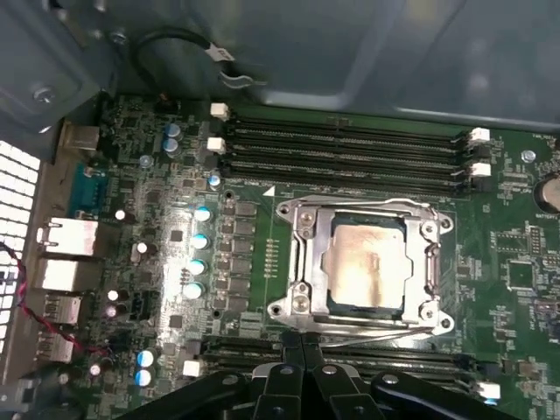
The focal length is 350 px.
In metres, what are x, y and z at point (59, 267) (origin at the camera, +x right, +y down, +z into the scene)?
(-0.102, 0.025, 0.161)

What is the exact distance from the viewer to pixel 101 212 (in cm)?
19.4

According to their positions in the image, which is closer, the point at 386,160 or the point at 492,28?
the point at 492,28

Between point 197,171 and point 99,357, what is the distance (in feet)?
0.363

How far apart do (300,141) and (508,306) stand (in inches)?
5.95

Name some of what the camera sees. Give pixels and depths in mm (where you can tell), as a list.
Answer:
- thin wire lever [385, 338]
- cpu cover [308, 254]: 189 mm

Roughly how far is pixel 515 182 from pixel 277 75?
0.509 ft

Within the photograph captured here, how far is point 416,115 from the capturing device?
0.207m

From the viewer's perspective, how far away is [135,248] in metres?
0.188

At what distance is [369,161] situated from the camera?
0.204 metres

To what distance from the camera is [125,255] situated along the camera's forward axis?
7.50 inches

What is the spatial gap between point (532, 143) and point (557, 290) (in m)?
0.088

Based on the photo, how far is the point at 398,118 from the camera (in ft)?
0.689

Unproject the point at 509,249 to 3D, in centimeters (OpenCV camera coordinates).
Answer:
(13.5, 2.1, 20.0)

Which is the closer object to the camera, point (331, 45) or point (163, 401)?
point (163, 401)

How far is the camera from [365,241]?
0.189m

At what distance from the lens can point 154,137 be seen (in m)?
0.203

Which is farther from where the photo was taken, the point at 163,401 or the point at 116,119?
the point at 116,119
